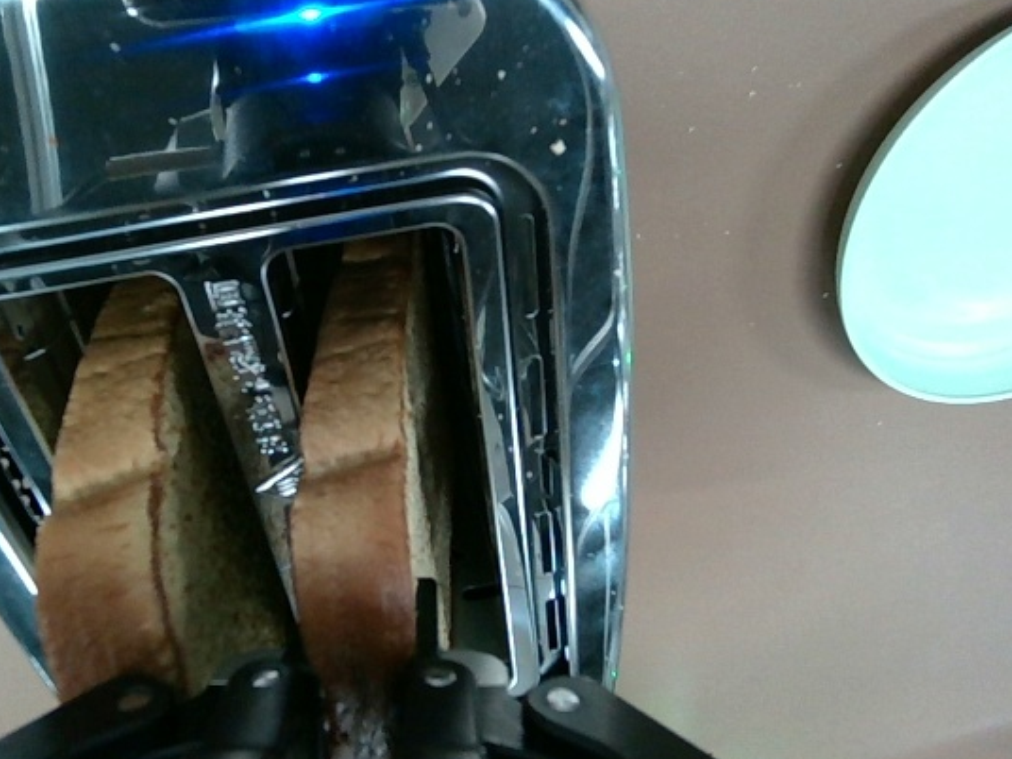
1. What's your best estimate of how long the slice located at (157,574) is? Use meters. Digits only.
0.065
